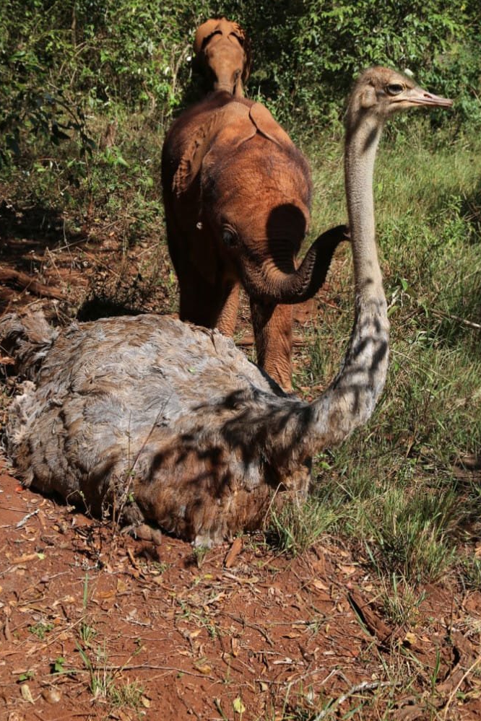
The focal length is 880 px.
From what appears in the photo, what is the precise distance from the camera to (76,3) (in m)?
9.76

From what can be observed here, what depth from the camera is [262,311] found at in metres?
5.14

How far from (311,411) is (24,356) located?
199 cm

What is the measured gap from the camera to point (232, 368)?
469 cm

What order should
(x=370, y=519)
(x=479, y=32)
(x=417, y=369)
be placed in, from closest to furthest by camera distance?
(x=370, y=519) → (x=417, y=369) → (x=479, y=32)

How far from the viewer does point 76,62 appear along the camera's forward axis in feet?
29.8

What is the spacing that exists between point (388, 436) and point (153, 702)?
2.20 meters

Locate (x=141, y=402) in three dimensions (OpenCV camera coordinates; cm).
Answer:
(-48, 20, 430)

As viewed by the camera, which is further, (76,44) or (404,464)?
(76,44)

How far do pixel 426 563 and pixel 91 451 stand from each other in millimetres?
1605

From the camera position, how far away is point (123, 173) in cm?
854

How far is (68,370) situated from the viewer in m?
4.60

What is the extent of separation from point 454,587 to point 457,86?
326 inches

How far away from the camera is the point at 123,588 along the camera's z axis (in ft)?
12.5

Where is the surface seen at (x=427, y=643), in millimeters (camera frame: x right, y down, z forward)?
(768, 1159, 3638)

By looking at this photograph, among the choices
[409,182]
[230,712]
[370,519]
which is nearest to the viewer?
[230,712]

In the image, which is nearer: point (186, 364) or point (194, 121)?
point (186, 364)

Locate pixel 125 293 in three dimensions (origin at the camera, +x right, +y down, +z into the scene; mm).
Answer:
(-864, -504, 6622)

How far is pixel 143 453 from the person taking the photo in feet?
13.4

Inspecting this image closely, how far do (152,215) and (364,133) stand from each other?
4.64 meters

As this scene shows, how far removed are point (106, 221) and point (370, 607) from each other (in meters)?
5.18

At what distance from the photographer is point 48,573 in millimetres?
3883

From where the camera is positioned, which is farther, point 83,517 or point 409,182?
point 409,182
